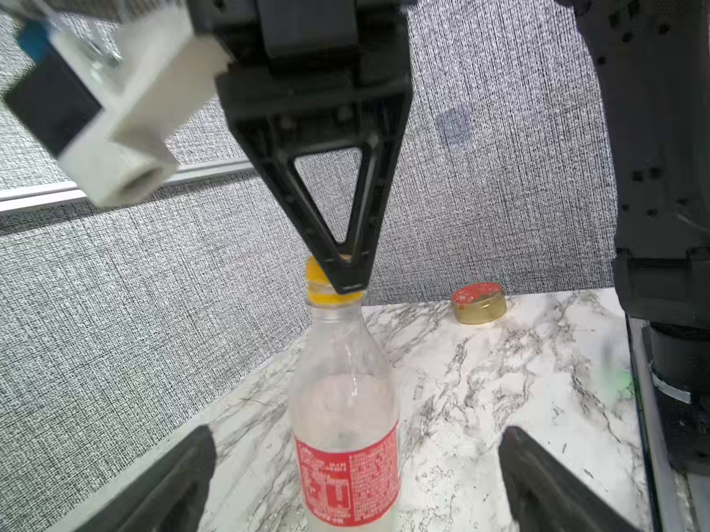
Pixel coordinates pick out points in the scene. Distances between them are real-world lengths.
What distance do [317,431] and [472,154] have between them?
60.1 centimetres

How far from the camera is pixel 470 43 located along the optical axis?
0.547 meters

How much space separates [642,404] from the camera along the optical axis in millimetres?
289

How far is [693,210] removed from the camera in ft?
0.717

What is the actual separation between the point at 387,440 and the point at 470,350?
373 mm

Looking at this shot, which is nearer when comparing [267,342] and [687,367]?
[687,367]

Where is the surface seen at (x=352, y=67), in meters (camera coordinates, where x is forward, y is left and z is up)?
(0.099, 0.001, 0.061)

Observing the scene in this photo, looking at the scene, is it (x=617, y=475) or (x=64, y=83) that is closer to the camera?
(x=64, y=83)

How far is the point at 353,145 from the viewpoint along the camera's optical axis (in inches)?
4.44

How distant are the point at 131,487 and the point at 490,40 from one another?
688 mm

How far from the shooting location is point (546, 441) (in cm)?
29.2

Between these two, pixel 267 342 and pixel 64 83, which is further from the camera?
pixel 267 342

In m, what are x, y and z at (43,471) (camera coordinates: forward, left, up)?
(0.491, 0.520, -0.320)

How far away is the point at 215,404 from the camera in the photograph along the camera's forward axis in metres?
0.621

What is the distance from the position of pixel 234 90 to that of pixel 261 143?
0.016 meters

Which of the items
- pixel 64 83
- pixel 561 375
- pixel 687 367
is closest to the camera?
pixel 64 83

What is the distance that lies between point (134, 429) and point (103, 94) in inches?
26.82

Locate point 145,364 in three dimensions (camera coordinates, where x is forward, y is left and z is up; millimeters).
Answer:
(603, 428, -188)

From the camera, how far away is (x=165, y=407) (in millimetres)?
613

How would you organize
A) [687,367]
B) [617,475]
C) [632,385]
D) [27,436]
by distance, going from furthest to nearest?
1. [27,436]
2. [632,385]
3. [687,367]
4. [617,475]

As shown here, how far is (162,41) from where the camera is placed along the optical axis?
101mm

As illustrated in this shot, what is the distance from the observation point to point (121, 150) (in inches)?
4.45

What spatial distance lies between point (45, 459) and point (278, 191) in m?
0.706
